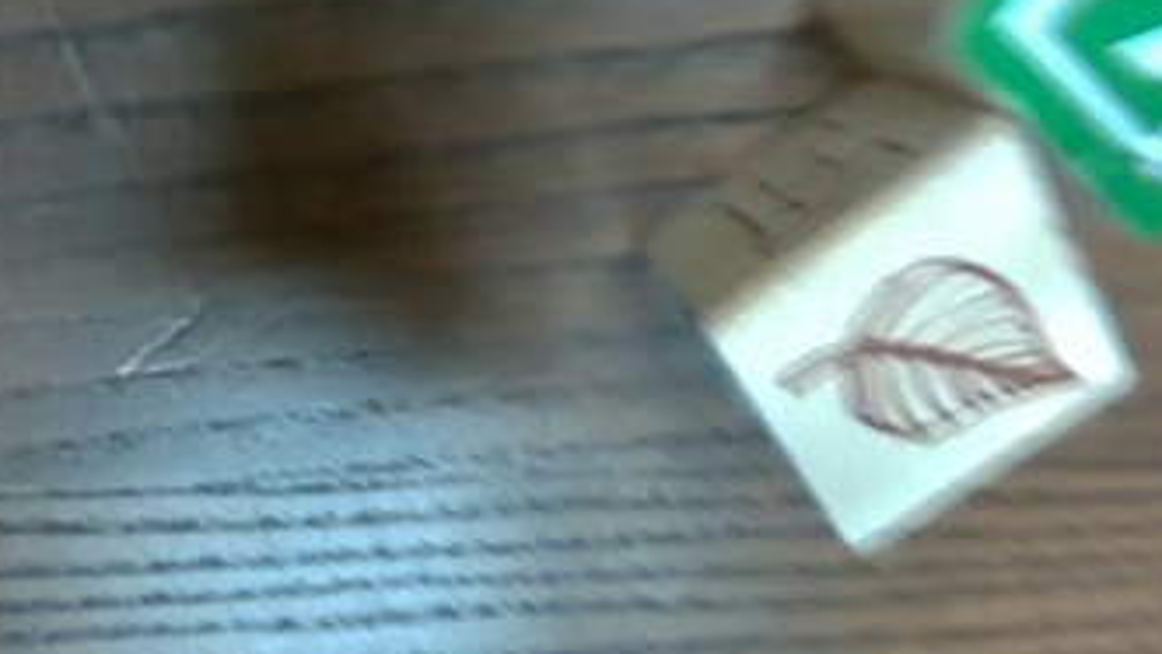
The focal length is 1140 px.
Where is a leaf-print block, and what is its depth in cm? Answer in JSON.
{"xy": [873, 257], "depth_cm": 9.7}
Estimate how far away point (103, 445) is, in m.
0.127
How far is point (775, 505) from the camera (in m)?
0.142
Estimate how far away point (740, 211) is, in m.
0.113
